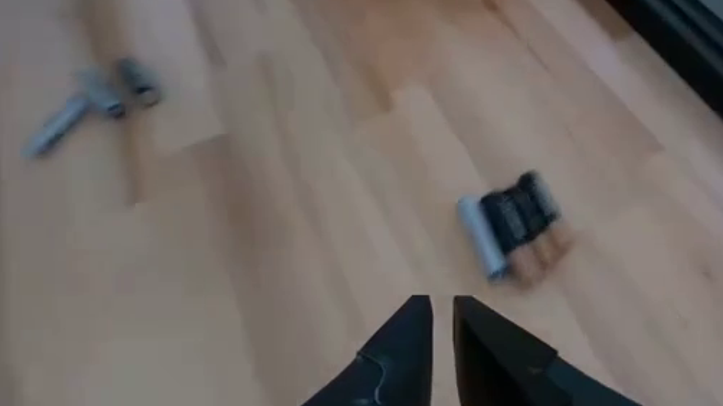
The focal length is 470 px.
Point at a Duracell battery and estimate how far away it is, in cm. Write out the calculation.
Location: (499, 205)
Edges: (493, 193), (534, 281)
Size in pixels = √((534 - 493)² + (281 - 193)²) = 97 px
True size ≈ 4.6 cm
Distance = focal length · true size / size in pixels = 470 · 4.6 / 97 = 22.3 cm
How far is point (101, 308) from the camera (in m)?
0.23
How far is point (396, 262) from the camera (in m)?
0.23
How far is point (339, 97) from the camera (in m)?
0.28
